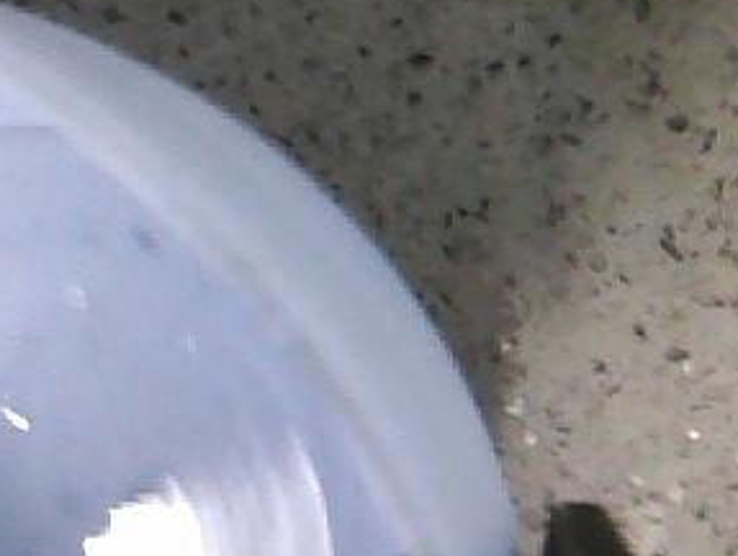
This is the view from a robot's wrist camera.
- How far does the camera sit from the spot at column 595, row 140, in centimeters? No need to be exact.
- It's roughly 15 cm from the lens.
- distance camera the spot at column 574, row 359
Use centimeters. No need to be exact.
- Roughly 16 cm.
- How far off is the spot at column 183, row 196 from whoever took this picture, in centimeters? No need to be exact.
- Looks like 12 cm.
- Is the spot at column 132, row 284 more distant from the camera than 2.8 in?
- Yep.
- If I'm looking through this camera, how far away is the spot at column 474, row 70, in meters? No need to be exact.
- It's 0.16 m away.
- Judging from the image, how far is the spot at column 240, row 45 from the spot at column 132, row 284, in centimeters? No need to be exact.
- Close to 4 cm.
